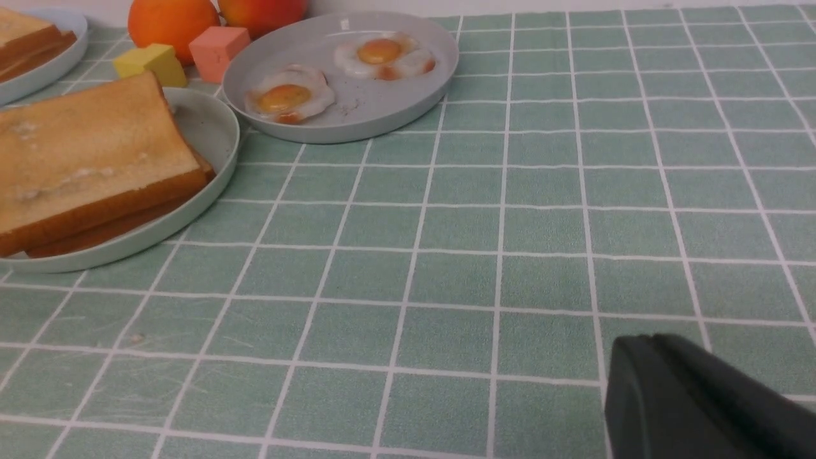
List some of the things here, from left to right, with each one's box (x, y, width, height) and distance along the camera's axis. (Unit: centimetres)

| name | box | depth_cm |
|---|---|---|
| toasted bread slice | [0, 72, 207, 184] | 34.8 |
| gray plate | [0, 87, 240, 186] | 43.6 |
| toasted bread slice | [0, 31, 76, 52] | 52.8 |
| gray plate | [0, 8, 89, 97] | 50.2 |
| toasted bread slice | [26, 151, 189, 107] | 34.4 |
| yellow block | [113, 44, 74, 43] | 46.7 |
| pink block | [189, 26, 62, 58] | 47.2 |
| gray plate | [222, 11, 237, 132] | 43.8 |
| fried egg | [246, 64, 90, 60] | 44.6 |
| fried egg | [334, 32, 102, 48] | 48.3 |

